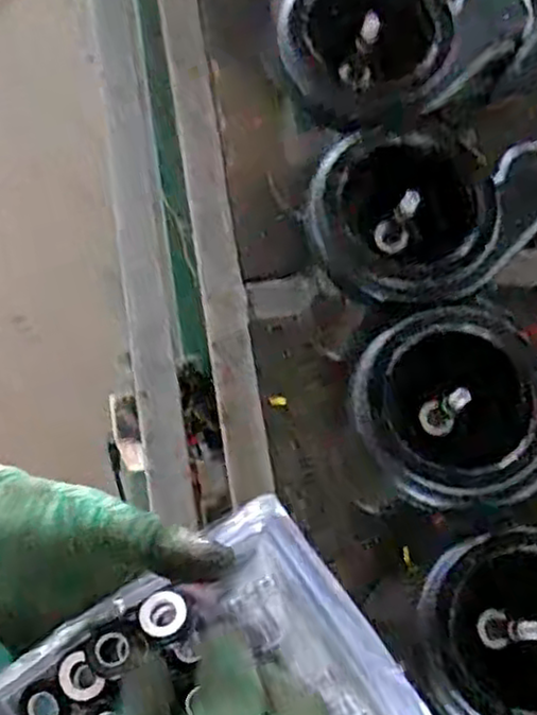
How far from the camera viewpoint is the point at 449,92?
0.529m

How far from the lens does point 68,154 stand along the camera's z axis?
1.367m

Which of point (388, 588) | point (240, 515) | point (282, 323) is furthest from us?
point (282, 323)

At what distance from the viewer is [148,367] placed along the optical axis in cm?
64.3

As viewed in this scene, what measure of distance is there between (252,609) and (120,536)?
0.269 ft

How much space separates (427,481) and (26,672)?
0.241m

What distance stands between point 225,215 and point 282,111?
9.5 cm

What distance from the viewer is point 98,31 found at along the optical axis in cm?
85.0

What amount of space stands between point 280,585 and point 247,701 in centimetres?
9.2

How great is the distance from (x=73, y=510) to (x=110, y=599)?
4.4 cm

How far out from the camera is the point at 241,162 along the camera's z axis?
0.685 m

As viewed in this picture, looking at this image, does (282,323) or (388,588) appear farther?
(282,323)

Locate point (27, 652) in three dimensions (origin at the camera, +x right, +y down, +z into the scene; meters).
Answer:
(-0.108, 0.132, 0.319)

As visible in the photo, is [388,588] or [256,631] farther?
[388,588]

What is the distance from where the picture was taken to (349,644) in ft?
1.123

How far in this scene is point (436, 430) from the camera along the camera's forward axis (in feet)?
1.613

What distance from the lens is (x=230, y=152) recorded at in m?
0.708

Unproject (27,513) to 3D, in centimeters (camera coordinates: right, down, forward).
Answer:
(-10.6, 6.9, 32.0)

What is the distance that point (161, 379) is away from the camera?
641 mm

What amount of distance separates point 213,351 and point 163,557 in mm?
357

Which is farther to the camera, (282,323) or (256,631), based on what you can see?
(282,323)

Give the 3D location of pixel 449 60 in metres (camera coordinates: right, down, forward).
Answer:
(0.115, -0.191, 0.531)

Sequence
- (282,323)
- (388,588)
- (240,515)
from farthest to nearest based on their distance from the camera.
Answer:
(282,323)
(388,588)
(240,515)
